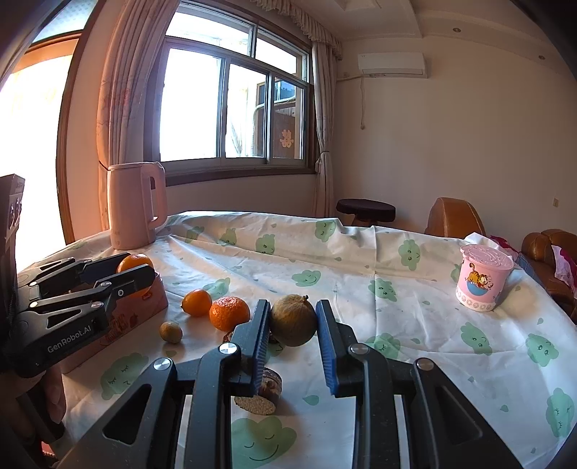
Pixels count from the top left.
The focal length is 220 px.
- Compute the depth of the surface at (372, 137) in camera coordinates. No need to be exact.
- Depth: 2.16 m.
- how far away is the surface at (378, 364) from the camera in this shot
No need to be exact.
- Roughly 0.06 m from the viewpoint.
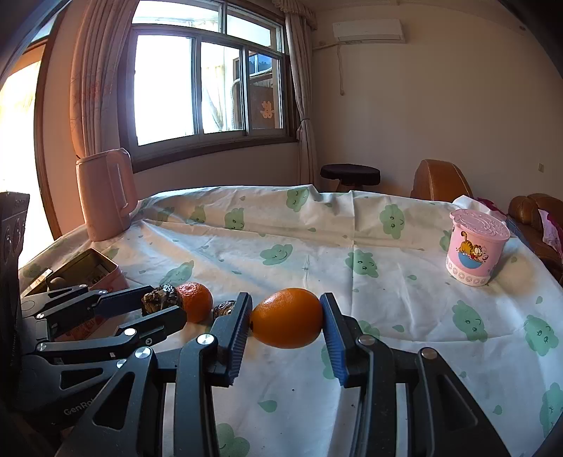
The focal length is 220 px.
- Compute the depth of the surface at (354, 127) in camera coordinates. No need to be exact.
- Depth: 2.07 m.
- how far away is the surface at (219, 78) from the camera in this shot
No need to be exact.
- Roughly 1.35 m from the viewpoint.
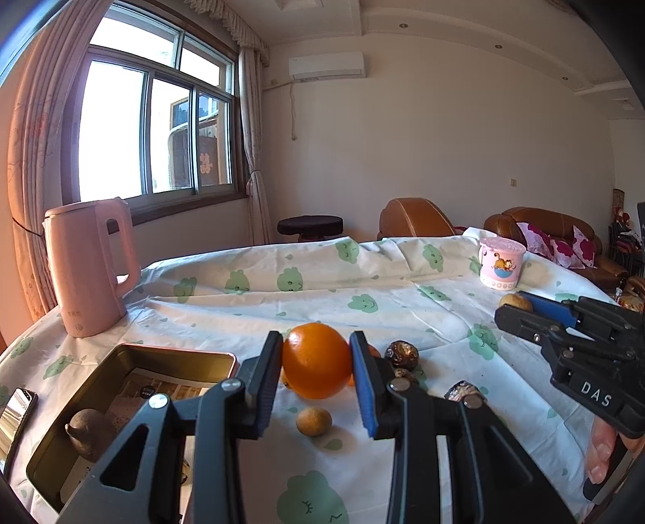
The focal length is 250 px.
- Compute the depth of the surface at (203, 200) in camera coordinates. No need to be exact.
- Depth: 1.64 m.
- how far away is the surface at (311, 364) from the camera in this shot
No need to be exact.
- Roughly 0.10 m from the viewpoint.
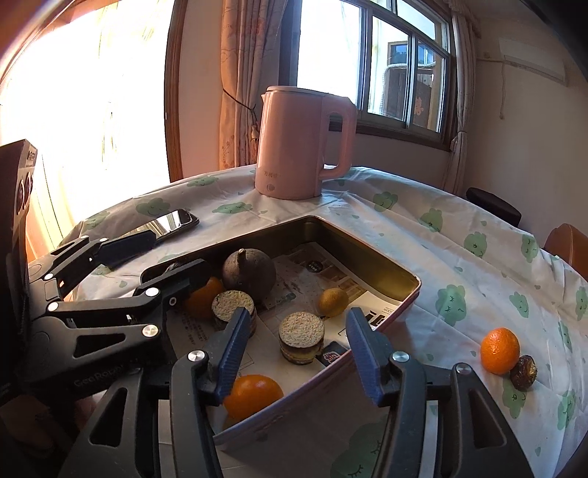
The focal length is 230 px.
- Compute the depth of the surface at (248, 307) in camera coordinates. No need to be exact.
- Depth: 0.16 m.
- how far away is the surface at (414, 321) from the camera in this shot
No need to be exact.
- Roughly 0.19 m from the viewpoint.
